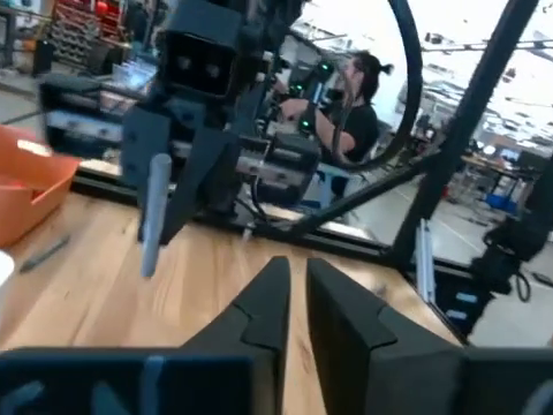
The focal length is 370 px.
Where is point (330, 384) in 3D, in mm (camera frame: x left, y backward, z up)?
(-11, -78, -37)

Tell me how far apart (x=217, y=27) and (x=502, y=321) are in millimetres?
3281

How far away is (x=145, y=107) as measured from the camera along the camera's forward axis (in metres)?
0.252

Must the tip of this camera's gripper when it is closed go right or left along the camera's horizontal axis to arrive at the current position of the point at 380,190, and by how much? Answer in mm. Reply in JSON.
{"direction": "right", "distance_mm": 179}

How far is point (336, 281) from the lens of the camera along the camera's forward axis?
3.37 inches

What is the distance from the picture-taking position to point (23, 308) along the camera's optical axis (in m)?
0.335

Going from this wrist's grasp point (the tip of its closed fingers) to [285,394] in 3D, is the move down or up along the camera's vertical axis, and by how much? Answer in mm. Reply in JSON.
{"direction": "down", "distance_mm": 154}

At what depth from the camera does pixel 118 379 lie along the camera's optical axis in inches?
1.36

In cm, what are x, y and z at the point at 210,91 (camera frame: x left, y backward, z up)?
(4.5, -25.0, 7.8)

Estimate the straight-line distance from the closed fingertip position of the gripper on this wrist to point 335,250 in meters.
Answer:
0.600

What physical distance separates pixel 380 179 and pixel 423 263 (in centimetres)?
16.9

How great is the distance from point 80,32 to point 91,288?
5.201m

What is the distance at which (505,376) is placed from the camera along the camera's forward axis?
0.036m

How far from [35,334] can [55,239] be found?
16.8 centimetres

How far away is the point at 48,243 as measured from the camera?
0.438m

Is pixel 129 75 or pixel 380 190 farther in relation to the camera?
pixel 129 75

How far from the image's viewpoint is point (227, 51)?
0.771ft

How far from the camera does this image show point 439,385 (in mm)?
40

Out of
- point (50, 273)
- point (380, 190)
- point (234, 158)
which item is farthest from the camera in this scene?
point (380, 190)

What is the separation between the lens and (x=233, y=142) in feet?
0.850

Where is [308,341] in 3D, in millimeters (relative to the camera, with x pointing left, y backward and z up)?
(-36, -430, -155)

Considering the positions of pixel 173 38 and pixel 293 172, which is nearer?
pixel 173 38

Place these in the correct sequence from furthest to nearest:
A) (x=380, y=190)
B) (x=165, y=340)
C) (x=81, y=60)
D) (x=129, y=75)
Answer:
(x=81, y=60) → (x=129, y=75) → (x=380, y=190) → (x=165, y=340)

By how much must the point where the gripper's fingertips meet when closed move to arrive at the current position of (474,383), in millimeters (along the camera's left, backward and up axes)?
(-11, 73, 3)

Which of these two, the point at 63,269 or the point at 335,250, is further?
the point at 335,250

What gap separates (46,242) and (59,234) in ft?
0.083

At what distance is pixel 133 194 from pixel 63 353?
61.8 centimetres
